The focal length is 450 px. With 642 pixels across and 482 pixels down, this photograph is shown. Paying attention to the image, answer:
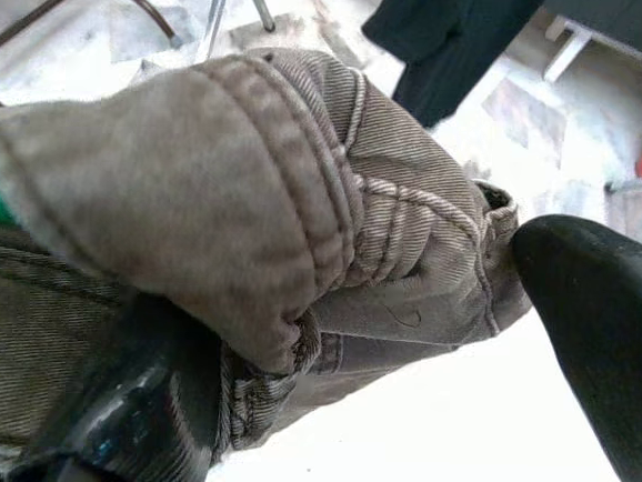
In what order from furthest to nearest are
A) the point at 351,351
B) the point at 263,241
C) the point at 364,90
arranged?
the point at 351,351 → the point at 364,90 → the point at 263,241

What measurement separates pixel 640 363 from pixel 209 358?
0.060 m

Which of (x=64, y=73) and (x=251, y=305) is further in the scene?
(x=64, y=73)

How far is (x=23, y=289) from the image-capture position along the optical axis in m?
0.082

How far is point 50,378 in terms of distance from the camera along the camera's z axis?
74 millimetres

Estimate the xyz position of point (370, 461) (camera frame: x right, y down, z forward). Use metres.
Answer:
(0.087, 0.381, 0.768)

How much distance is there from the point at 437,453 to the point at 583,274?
83.2 cm

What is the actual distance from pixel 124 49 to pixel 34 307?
1.121 meters

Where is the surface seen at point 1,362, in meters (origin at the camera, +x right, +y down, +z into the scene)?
(-0.054, 0.021, 0.074)

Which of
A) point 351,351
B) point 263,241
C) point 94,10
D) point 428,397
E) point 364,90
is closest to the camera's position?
point 263,241

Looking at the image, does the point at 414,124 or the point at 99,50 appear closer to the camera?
the point at 414,124

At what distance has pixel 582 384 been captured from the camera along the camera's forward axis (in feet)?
0.244

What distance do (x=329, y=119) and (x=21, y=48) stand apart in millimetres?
1161

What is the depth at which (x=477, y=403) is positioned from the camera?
0.852m

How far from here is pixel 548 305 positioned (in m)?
0.084

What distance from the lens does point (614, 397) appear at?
2.56 inches

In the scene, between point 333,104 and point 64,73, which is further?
point 64,73

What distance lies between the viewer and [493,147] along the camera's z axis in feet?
3.831

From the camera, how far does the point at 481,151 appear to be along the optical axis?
1.148 meters

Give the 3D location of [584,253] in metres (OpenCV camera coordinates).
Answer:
(0.044, 0.002, 0.075)

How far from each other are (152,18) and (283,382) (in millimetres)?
1235

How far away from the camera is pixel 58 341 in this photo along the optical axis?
3.03 inches

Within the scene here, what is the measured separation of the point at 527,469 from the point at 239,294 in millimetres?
949
